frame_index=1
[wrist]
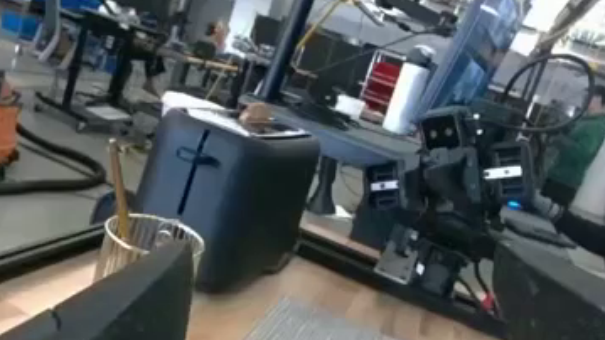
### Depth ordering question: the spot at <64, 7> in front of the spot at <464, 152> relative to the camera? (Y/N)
N

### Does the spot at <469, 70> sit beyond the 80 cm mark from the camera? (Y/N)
Y

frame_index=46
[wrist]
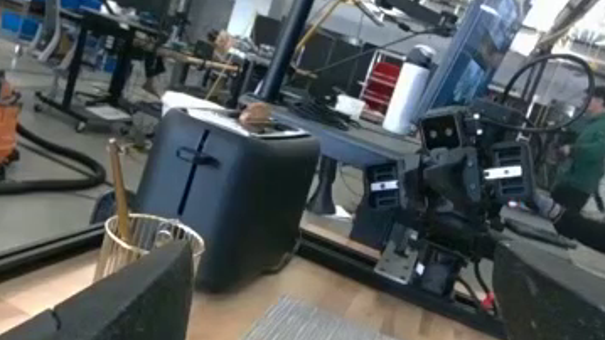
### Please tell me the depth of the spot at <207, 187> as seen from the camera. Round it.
Depth: 55 cm.

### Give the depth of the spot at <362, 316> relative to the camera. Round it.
66 cm or so.

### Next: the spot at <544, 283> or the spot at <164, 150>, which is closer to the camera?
The spot at <544, 283> is the nearer one.

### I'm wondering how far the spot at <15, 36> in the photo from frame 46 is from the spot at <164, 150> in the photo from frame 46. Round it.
539 cm

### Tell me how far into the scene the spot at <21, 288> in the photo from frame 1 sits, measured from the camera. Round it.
48 cm or so.

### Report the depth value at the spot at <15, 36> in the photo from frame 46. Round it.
Estimated at 513 cm.

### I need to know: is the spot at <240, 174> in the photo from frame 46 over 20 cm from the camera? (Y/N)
Y

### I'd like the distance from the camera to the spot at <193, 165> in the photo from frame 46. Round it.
Depth: 56 cm.

